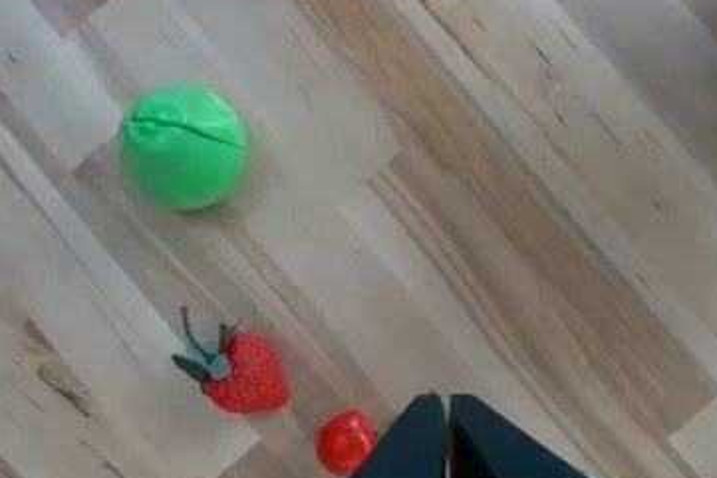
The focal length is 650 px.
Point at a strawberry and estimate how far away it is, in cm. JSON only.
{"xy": [239, 375], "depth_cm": 25.5}
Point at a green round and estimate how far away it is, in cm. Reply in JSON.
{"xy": [181, 123], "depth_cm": 22.7}
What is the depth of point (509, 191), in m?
0.28
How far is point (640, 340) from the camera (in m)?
0.28
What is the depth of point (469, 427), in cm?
9.1
